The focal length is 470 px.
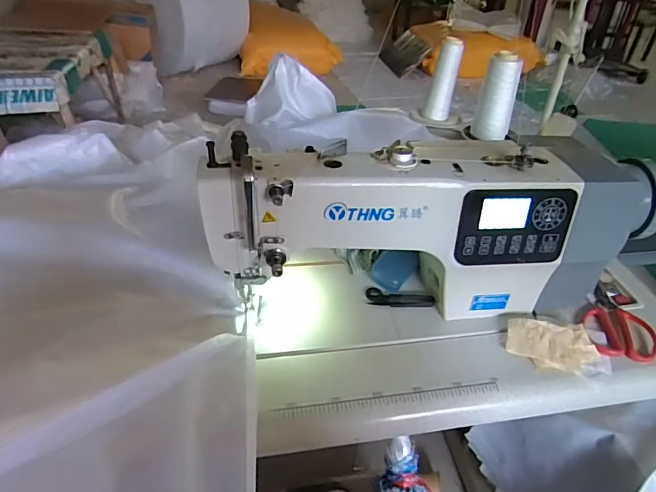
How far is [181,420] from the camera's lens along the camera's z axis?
0.52 m

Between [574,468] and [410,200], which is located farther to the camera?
[574,468]

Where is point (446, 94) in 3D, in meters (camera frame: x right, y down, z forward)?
(0.261, -0.334, 1.007)

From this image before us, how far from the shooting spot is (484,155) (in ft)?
1.96

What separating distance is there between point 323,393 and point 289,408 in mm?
43

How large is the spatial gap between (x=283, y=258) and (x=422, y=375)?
0.763 feet

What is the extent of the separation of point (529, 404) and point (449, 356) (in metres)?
0.12

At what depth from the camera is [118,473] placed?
481 millimetres

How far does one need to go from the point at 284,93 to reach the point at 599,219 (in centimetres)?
113.0

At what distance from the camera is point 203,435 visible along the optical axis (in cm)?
51.5

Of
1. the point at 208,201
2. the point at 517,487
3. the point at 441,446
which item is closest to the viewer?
the point at 208,201

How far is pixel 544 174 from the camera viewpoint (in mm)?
572

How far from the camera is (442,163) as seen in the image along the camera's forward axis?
1.869ft

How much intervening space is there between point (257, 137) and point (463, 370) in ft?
3.55

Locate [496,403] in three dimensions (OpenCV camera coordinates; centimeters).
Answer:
(21.4, 19.9, 57.6)

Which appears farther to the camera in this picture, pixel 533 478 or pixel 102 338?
pixel 533 478

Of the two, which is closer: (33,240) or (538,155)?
(538,155)

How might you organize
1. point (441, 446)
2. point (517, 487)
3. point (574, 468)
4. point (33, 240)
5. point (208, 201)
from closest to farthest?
point (208, 201), point (33, 240), point (574, 468), point (517, 487), point (441, 446)

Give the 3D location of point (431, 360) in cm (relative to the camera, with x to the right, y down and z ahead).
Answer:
(13.7, 15.1, 60.7)

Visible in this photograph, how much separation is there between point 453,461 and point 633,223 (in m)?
0.91

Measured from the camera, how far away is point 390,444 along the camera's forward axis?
714 mm

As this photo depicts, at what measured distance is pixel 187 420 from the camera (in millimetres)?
518

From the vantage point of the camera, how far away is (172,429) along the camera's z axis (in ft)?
1.68
